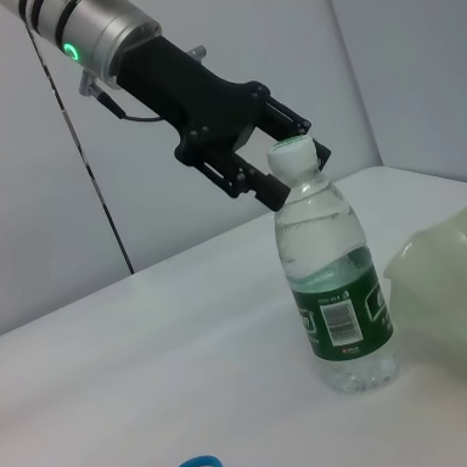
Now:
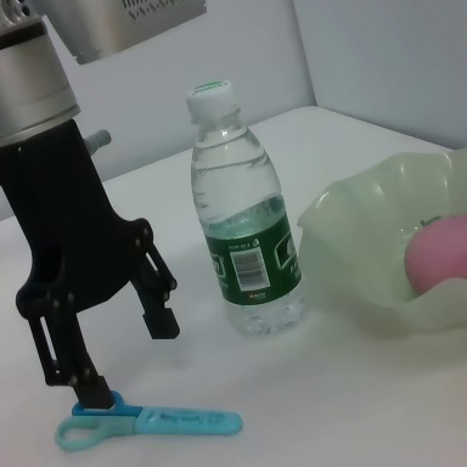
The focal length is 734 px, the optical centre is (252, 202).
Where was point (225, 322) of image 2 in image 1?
[318, 381]
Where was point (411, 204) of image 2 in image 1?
out of view
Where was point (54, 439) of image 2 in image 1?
out of view
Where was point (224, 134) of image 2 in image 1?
[306, 188]
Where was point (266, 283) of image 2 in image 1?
[359, 337]
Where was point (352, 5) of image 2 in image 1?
[413, 63]
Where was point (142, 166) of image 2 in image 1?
[215, 235]
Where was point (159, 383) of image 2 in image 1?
[257, 446]
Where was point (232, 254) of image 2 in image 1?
[322, 308]
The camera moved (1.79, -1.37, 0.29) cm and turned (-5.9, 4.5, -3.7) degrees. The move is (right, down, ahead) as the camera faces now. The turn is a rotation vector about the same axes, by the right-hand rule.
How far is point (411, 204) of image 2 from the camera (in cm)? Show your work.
Match in image 1: out of view, so can't triangulate
Depth ≈ 59.2 cm
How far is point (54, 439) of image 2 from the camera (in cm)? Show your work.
Match in image 1: out of view, so can't triangulate
Depth ≈ 47.7 cm
